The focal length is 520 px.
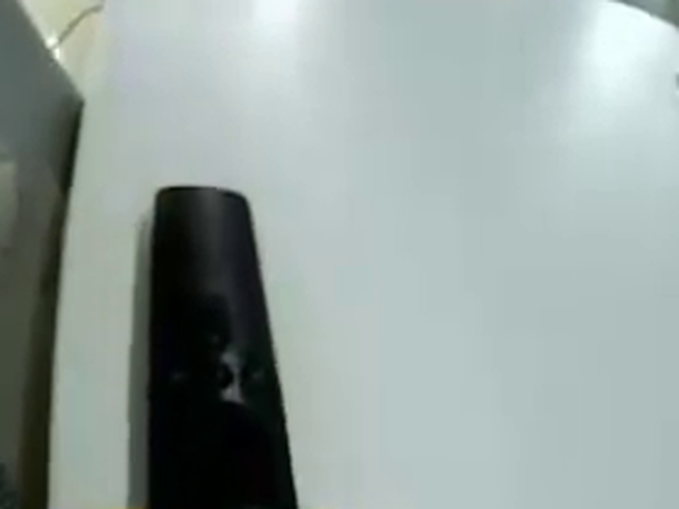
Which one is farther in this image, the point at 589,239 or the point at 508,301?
the point at 589,239

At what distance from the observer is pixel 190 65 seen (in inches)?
11.51

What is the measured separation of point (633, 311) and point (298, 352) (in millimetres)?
157

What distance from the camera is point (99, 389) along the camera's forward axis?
0.137 m

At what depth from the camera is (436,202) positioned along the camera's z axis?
0.770 feet

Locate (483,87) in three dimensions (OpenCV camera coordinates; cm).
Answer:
(10.5, -11.5, 34.4)

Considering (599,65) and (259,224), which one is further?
(599,65)

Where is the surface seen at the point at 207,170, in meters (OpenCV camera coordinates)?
(-0.057, -0.037, 0.220)

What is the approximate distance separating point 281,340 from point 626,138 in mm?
321

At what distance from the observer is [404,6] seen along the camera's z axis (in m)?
0.460

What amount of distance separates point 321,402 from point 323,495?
0.030m

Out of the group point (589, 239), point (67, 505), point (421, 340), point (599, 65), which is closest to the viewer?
point (67, 505)

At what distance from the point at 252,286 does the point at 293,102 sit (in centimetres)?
15.4

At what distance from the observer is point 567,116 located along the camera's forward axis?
34.6 cm

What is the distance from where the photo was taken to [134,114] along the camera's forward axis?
0.242m

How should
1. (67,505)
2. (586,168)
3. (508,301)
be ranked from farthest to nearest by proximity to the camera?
(586,168), (508,301), (67,505)

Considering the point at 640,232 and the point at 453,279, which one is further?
the point at 640,232

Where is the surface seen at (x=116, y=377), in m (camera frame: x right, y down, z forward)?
(-0.065, 0.037, 0.141)

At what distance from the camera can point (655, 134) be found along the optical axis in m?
0.376

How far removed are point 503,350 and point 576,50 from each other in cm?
44.7

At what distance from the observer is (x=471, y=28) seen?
449mm

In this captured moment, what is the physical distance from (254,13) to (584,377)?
34.4cm

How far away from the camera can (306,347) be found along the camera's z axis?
0.540 feet
